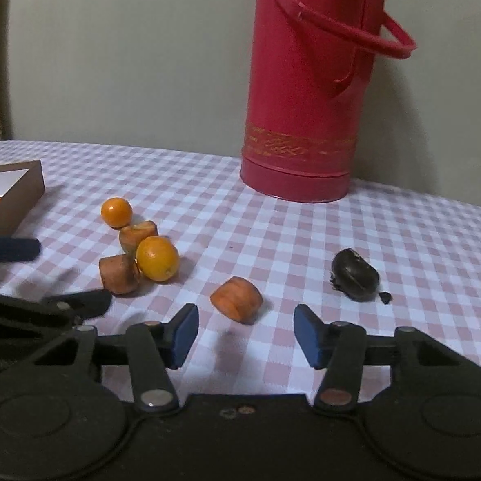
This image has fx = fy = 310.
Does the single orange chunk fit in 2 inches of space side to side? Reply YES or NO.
YES
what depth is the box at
11.0 inches or so.
